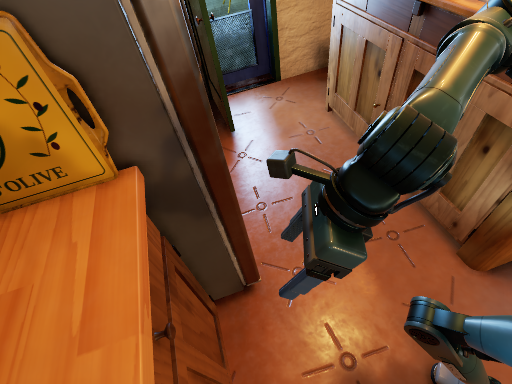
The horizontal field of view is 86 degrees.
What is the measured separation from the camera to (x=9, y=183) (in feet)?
1.708

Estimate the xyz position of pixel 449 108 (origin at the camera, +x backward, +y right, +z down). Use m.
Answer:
(-0.238, 0.169, -0.073)

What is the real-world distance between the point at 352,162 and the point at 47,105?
497 millimetres

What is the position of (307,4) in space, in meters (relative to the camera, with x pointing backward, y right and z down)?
(-2.154, 0.406, -1.479)

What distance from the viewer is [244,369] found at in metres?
1.104

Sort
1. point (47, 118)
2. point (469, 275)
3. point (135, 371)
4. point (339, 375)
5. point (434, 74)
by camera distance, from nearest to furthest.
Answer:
point (434, 74)
point (135, 371)
point (47, 118)
point (339, 375)
point (469, 275)

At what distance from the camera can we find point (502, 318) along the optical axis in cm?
64.5

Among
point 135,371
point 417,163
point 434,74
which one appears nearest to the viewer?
point 417,163

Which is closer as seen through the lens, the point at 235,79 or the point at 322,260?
the point at 322,260

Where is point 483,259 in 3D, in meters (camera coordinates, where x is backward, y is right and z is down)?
(-1.162, 0.968, 0.287)

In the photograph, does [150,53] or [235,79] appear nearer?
[150,53]

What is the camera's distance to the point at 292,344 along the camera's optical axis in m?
1.138

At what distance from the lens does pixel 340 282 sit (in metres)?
1.277

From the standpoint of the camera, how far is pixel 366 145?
229 mm

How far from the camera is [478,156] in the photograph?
1.036m

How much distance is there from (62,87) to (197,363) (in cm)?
65.2

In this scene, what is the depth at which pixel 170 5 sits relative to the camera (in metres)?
0.426

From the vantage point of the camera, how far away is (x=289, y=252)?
1.409 metres

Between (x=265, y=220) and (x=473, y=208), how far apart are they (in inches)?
37.29

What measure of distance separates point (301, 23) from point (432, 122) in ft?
7.971

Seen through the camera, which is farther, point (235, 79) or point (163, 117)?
point (235, 79)

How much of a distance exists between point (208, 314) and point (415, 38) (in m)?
1.381

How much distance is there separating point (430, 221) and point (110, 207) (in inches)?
58.63
